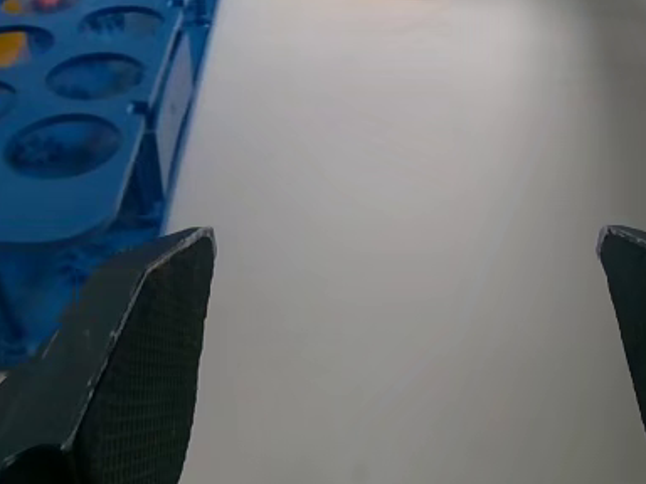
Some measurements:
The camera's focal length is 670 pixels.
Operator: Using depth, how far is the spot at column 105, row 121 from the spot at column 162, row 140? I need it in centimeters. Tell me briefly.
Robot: They're about 2.6 centimetres apart.
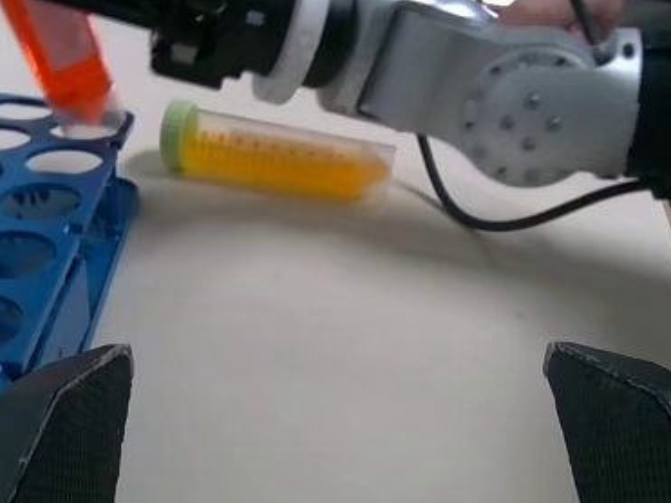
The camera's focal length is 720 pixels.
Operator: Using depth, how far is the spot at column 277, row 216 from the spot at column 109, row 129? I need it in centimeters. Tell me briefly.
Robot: They're about 9.0 centimetres apart.
